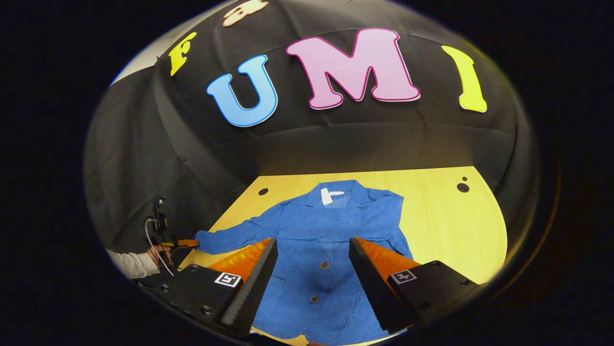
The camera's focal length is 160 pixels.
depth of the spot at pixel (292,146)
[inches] 24.9
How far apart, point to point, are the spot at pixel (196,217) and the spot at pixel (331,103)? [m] 1.121
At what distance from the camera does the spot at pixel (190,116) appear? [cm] 59.1
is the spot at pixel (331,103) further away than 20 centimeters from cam yes
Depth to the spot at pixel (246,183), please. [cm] 95.6
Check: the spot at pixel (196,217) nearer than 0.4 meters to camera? no
